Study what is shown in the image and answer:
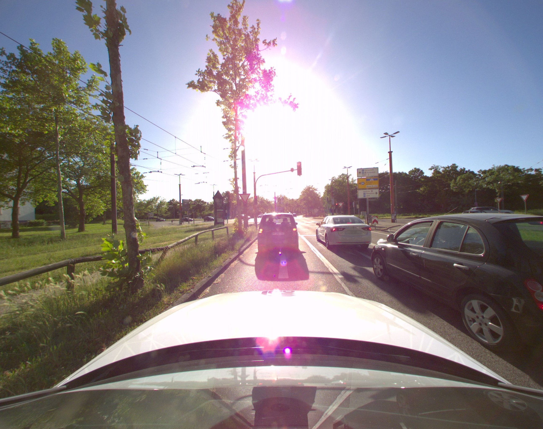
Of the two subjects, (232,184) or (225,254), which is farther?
(232,184)

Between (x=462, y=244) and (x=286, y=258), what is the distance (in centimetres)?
493

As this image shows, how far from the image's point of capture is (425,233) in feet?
11.1

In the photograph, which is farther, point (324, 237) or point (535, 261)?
point (324, 237)

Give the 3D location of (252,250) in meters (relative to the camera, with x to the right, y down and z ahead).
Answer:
(-0.98, 1.59, 8.86)

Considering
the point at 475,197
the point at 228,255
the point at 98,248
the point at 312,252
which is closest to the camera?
the point at 228,255

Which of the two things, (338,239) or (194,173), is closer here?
(338,239)

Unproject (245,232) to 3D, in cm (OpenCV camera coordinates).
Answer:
(-192, 121, 1298)

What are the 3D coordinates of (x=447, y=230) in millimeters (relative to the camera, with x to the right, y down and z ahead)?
(2711, 263, 3199)

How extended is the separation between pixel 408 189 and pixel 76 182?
2842 inches

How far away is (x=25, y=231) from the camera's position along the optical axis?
90.8 ft

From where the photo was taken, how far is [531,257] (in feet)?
6.97

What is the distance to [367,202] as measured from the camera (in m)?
67.7

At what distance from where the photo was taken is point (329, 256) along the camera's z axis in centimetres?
723

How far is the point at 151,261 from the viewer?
12.5 feet

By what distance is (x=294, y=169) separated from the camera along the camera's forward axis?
17413 millimetres

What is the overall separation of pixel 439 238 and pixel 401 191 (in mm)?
65933

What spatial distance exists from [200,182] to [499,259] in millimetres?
23156

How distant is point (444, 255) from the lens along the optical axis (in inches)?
113

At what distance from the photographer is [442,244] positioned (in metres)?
3.25

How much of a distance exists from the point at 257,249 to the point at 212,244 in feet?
6.39

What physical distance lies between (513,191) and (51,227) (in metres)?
97.0

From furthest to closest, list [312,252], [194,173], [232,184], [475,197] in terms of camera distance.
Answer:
[475,197]
[194,173]
[232,184]
[312,252]
